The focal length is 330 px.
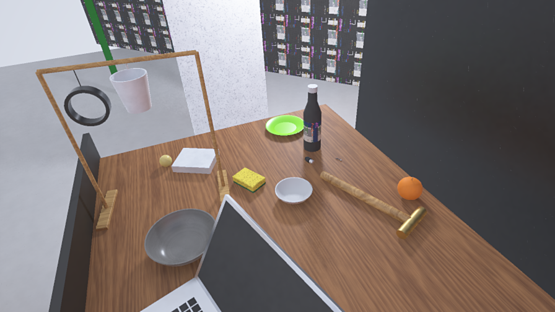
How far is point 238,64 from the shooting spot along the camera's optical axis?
2152 millimetres

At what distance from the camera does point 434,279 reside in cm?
71.5

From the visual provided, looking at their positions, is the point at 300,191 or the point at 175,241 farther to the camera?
the point at 300,191

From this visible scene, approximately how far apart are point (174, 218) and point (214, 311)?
0.284 metres

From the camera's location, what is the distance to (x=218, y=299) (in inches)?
26.37

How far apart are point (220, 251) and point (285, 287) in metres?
0.189

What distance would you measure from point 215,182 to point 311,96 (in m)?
0.403

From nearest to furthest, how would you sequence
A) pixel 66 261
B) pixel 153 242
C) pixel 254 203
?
pixel 66 261 < pixel 153 242 < pixel 254 203

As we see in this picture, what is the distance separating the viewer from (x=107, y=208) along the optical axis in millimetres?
938

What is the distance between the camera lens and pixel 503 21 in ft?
2.571

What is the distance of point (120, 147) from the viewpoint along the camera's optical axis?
8.334 ft

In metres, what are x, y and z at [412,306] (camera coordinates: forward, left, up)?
(0.668, -0.276, -0.309)

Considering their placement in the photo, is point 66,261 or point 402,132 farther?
point 402,132

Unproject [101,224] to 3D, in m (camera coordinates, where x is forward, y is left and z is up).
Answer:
(0.888, 0.478, -0.186)

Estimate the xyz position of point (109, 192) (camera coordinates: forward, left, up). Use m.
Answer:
(0.993, 0.510, -0.112)

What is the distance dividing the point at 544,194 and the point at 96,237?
114.5cm

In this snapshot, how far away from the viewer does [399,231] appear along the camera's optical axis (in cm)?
80.1

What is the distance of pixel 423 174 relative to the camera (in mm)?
1195

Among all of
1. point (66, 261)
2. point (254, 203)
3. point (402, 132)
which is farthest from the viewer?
point (402, 132)

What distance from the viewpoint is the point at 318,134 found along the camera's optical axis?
109.1 cm

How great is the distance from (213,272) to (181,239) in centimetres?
18.7

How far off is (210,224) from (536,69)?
0.856m
